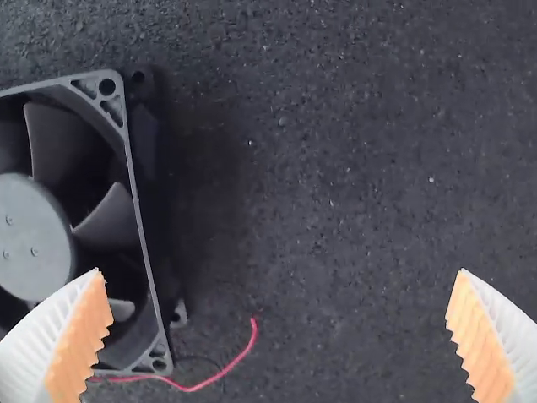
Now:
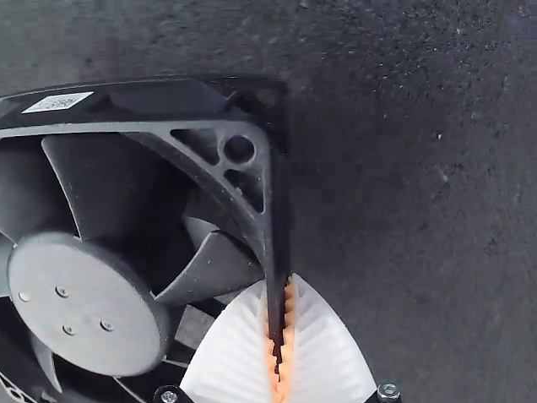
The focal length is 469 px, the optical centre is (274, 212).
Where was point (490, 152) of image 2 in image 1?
[300, 153]
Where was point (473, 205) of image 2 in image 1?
[289, 205]
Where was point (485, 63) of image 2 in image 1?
[289, 73]
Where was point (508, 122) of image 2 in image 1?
[315, 124]
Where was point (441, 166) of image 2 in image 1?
[254, 169]
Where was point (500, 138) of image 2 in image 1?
[308, 140]
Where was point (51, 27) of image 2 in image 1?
out of view
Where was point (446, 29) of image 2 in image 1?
[253, 47]
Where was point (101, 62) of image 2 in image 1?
out of view
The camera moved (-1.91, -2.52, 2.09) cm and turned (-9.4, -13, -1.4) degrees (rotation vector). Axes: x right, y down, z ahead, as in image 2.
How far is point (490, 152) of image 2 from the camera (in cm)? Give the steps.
Same point in image 1: (300, 153)
Lens distortion: too large to triangulate
Depth ≈ 11.8 cm
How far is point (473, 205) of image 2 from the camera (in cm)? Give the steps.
Same point in image 1: (289, 205)
Lens distortion: too large to triangulate
Depth ≈ 12.9 cm
